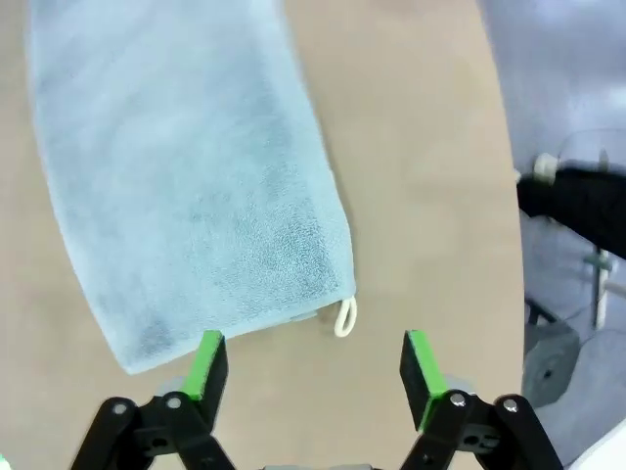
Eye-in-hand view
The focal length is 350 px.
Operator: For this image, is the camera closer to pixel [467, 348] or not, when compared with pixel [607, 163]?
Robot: Yes
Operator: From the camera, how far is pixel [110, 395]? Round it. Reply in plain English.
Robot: From the viewpoint of this photo, pixel [110, 395] is 24cm away.
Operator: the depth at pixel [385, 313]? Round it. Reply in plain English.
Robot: The distance from the camera to pixel [385, 313] is 25cm.
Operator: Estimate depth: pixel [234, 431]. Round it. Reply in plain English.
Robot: The range from the camera to pixel [234, 431] is 25cm.
